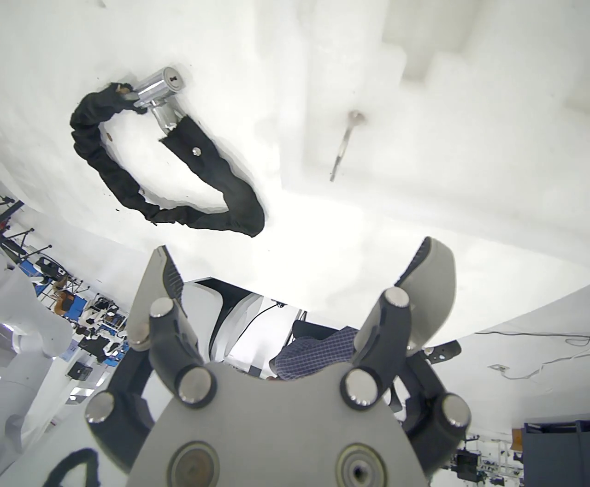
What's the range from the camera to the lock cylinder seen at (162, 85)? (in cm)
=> Roughly 15.3 centimeters.
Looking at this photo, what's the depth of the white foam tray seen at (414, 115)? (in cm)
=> The white foam tray seen at (414, 115) sits about 11.3 centimeters away.
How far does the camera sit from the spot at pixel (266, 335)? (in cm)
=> It's roughly 308.3 centimeters from the lens.
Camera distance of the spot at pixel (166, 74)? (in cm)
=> Somewhere near 15.0 centimeters.
